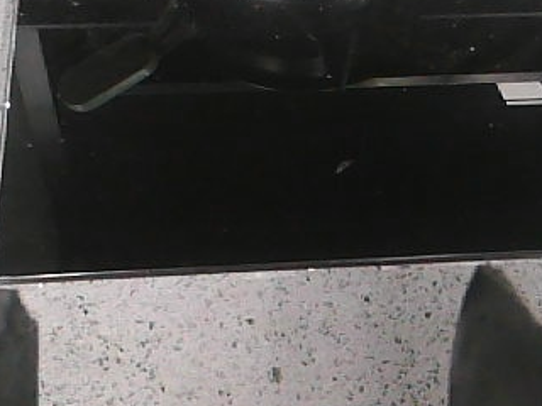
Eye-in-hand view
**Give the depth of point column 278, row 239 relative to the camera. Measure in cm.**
34.2 cm

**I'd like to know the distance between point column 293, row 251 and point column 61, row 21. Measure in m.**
0.164 m

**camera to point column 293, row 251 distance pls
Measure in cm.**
33.9 cm

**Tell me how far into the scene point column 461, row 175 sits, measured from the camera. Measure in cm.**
36.4 cm

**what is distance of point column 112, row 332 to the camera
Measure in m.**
0.319 m

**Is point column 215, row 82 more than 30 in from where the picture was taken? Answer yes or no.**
No

